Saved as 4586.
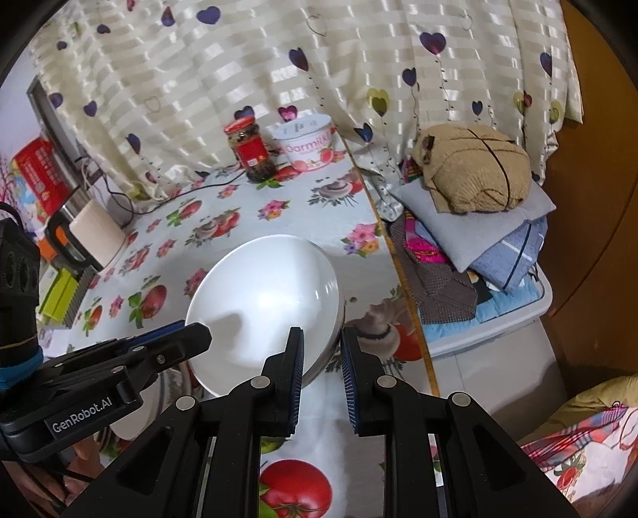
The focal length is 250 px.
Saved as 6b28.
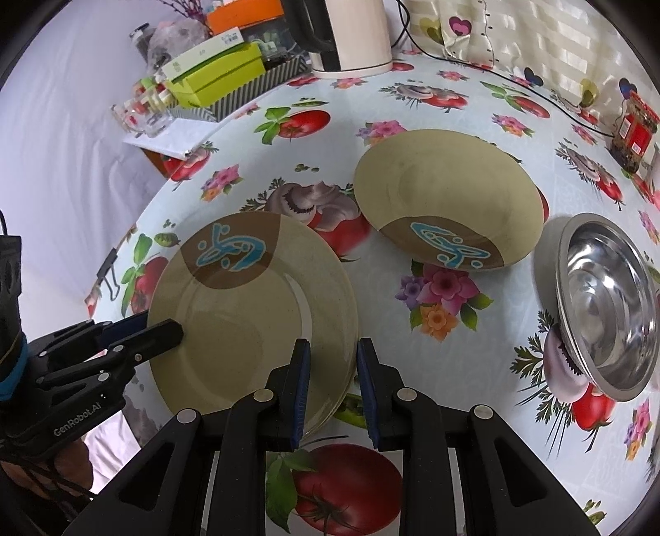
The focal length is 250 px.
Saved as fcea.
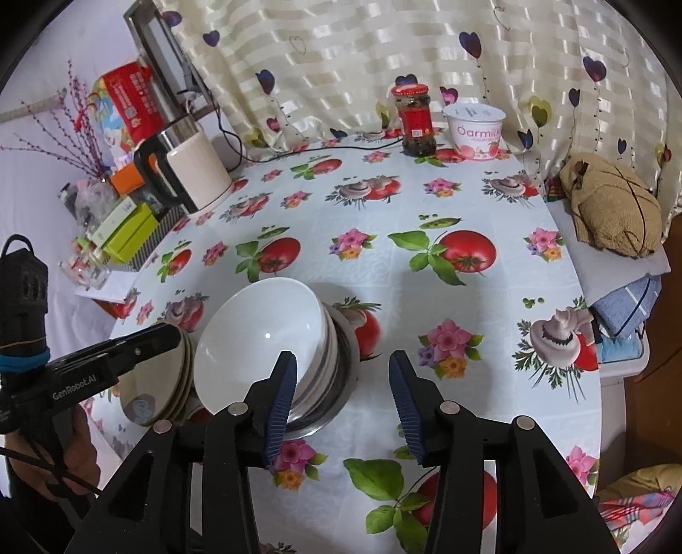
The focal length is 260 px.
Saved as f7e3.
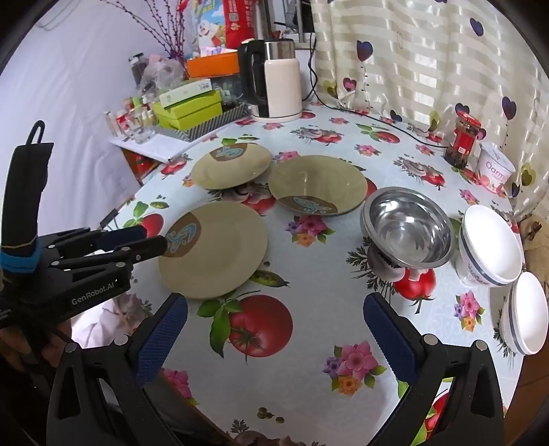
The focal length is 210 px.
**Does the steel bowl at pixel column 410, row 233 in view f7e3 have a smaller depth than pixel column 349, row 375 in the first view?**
No

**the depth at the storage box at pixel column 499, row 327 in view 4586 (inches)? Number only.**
18.2

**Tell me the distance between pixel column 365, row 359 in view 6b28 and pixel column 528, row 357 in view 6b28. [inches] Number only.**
4.4

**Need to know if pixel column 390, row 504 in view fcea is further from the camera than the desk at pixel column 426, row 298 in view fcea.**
No

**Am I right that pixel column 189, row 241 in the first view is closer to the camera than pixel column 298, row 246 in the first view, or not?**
No

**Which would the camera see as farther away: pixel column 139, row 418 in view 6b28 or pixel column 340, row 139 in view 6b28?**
pixel column 340, row 139 in view 6b28

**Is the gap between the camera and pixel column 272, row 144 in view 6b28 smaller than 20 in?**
Yes

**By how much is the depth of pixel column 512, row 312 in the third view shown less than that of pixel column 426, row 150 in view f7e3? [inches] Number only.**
7.3

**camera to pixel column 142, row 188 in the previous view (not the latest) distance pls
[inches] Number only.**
22.8

